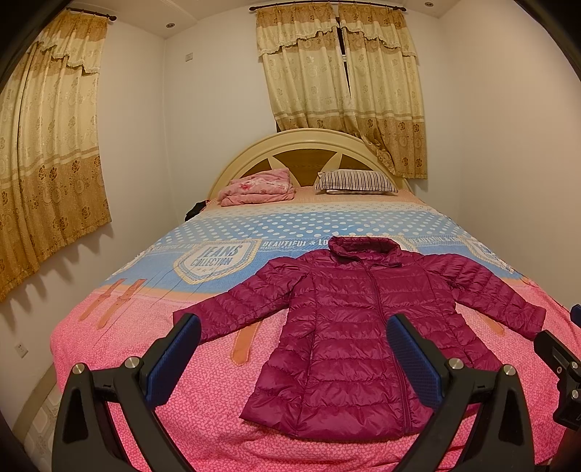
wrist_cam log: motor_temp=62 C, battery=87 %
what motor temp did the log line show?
The log line shows a motor temp of 62 C.
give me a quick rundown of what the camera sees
A bedroom with pale walls, patterned yellow curtains and a bed with a curved headboard. A maroon quilted jacket is spread out on a pink and blue bedspread, with a striped pillow and some folded pink bedding near the headboard. Dark gripper parts show along the bottom and at the right edge.
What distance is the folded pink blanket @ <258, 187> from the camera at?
1.57m.
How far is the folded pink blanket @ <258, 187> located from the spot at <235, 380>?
1.43m.
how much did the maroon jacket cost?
Can't tell, there's no price visible in the photo.
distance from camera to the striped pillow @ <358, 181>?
1.58m.
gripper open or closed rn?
It looks open, with the fingers at the bottom spread apart.
